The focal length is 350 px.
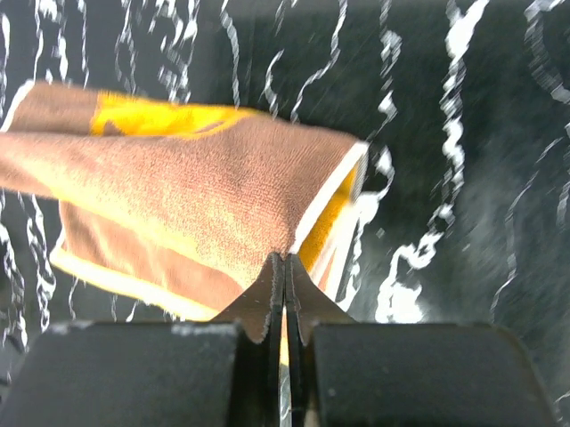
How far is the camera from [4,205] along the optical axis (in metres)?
0.343

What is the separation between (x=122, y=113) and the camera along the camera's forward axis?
0.744 feet

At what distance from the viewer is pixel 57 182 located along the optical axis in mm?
201

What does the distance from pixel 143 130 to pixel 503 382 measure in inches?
9.06

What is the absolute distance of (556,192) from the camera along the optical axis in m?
0.182

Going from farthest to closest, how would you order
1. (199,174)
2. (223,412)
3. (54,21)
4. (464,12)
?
(54,21) > (464,12) > (199,174) > (223,412)

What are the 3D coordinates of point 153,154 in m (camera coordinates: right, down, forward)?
(-0.068, -0.032, 0.175)

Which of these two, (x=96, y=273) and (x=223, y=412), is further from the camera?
(x=96, y=273)

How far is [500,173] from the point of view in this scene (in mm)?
189

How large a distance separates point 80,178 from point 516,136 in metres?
0.237

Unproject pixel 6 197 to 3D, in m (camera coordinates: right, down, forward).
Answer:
(-0.278, -0.019, 0.340)

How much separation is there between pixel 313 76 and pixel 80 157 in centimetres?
14.4

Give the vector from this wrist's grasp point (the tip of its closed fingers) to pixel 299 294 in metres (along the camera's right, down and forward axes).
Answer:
(0.005, 0.002, -0.051)

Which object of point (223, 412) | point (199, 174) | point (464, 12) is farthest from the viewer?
point (464, 12)

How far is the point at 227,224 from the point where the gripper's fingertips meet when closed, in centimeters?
3.2

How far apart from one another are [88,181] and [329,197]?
0.131 m

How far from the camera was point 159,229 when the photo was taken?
0.174 m

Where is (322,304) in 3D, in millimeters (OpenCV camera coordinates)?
(9, 23, 91)

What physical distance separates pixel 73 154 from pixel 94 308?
18.1cm

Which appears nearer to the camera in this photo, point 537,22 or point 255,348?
point 255,348

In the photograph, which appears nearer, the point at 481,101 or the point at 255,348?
the point at 255,348

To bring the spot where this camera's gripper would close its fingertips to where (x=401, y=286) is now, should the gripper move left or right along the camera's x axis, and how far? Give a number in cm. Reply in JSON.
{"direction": "right", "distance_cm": 7.2}

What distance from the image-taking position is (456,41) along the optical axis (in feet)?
0.614

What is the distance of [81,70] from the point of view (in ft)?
0.925

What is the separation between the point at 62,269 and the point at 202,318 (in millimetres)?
164

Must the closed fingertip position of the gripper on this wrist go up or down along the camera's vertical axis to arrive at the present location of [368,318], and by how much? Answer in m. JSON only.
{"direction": "down", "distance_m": 0.047}

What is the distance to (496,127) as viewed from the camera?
0.612 ft
